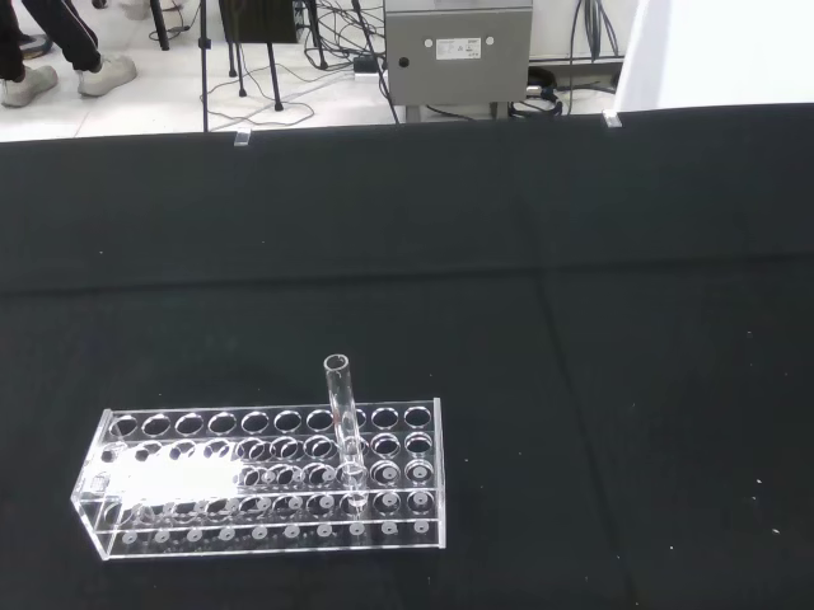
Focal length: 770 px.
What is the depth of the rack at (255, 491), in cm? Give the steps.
Physical size ≈ 10.4 cm
Opposite edges: (255, 407), (260, 552)
Size in the image = √((260 − 255)² + (552 − 407)²) = 145 px
Depth = focal length × physical size / size in the image = 770 × 10.4 / 145 = 55.2 cm
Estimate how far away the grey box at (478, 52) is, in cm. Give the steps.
Physical size ≈ 37.9 cm
Opposite edges: (387, 52), (528, 52)
Size in the image = 528 − 387 = 141 px
Depth = focal length × physical size / size in the image = 770 × 37.9 / 141 = 207.0 cm
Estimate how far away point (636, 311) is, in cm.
75.6
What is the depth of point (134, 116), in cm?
249.4
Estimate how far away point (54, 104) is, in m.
2.572
